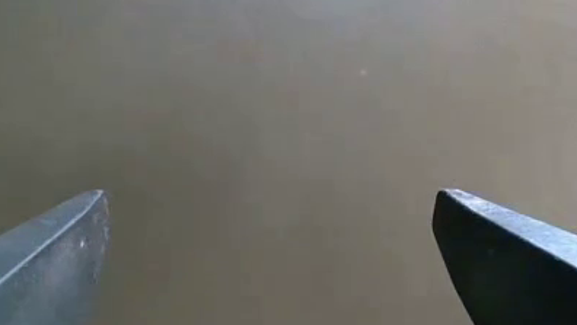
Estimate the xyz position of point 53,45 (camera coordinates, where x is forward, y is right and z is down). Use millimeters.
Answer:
(189, -100, -49)

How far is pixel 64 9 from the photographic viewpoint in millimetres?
190

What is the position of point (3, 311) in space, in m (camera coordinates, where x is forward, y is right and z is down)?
(0.064, -0.040, 0.021)

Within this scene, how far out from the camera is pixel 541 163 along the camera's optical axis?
11.77 inches

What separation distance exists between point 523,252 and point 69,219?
0.080m

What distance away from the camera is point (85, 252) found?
9.0 centimetres

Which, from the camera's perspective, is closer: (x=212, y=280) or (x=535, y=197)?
(x=212, y=280)

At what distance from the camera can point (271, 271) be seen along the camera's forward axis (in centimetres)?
22.8

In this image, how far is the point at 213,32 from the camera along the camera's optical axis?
8.55 inches

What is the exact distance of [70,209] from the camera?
0.296 ft

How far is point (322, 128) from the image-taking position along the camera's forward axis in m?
0.240

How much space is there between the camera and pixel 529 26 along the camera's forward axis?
0.975 ft

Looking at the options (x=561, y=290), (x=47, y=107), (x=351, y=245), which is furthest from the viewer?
(x=351, y=245)

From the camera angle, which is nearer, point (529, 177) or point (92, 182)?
point (92, 182)

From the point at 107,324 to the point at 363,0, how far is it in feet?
0.658

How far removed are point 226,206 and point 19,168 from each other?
3.56 inches

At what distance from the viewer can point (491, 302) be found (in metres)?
0.094

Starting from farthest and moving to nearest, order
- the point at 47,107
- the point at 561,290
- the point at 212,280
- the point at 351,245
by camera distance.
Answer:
the point at 351,245
the point at 212,280
the point at 47,107
the point at 561,290

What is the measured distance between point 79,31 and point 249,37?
7.8 cm

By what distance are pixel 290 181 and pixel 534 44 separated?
0.592 feet

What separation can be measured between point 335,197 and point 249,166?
0.158ft

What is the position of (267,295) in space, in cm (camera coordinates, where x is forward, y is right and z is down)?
(22.7, -1.1, 6.2)

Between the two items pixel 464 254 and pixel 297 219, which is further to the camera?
pixel 297 219
